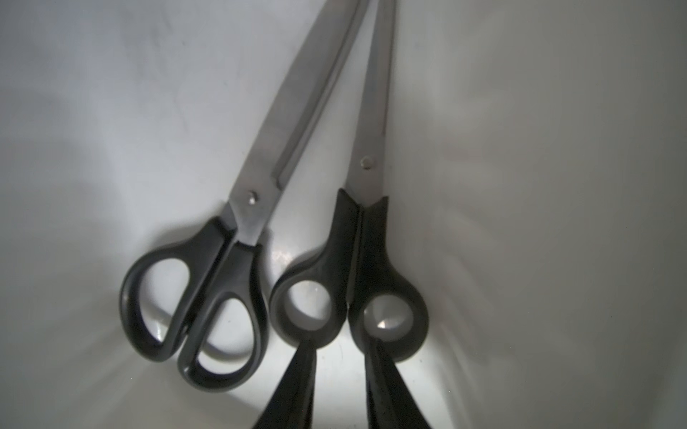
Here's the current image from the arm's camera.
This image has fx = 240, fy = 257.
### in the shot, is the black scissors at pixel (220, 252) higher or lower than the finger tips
Higher

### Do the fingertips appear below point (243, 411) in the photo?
Nope

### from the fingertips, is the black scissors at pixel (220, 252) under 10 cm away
Yep

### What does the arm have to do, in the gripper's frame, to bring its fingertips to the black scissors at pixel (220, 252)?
5.0 cm left, then 3.1 cm up, then 1.9 cm forward

